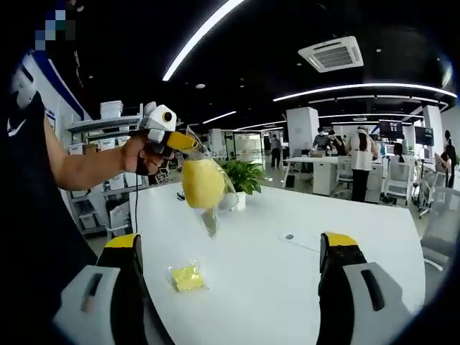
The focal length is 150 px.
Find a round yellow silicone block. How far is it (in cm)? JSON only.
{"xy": [203, 183], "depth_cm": 20.5}
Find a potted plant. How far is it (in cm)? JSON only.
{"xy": [245, 174], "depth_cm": 89.5}
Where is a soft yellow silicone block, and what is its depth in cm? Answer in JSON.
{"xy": [187, 277], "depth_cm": 36.8}
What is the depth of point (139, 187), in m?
1.984
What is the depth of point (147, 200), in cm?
125.8
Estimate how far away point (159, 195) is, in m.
1.392
